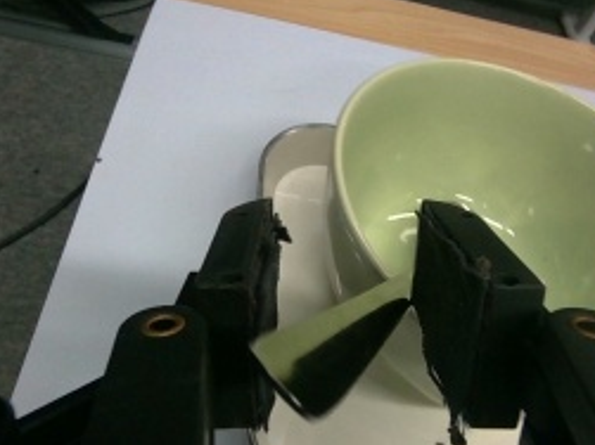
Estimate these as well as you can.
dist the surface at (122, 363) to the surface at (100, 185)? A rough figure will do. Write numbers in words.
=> Fifteen centimetres.
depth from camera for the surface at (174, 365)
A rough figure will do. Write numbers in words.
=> Six centimetres.
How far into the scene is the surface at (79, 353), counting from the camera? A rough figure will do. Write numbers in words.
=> Sixteen centimetres.
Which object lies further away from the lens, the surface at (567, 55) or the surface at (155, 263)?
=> The surface at (567, 55).
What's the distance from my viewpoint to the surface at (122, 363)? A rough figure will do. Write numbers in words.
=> Six centimetres.
